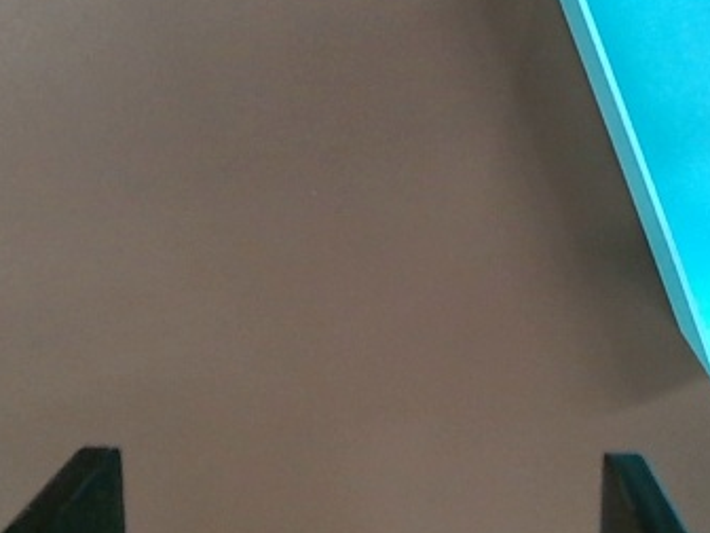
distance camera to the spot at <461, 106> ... 46.5cm.
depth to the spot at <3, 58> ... 46.0cm.
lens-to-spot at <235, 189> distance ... 47.9cm.
